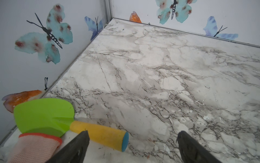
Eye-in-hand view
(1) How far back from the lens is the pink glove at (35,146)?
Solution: 142 millimetres
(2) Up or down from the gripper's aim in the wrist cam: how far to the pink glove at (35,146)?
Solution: Down by 58 millimetres
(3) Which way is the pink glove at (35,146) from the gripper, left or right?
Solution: Left
